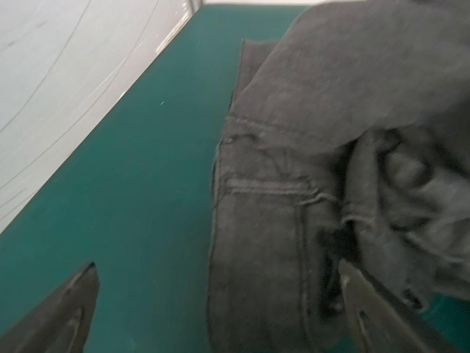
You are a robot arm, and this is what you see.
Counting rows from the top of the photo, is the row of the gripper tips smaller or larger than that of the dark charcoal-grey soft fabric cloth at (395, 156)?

Larger

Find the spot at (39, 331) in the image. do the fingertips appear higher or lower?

Higher

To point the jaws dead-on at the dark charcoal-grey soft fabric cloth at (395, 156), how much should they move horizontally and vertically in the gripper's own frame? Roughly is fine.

Right: 8 cm; up: 3 cm

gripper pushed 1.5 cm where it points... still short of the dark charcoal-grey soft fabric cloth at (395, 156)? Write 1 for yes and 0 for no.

1

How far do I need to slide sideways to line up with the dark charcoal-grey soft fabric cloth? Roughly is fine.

Right: 8 cm

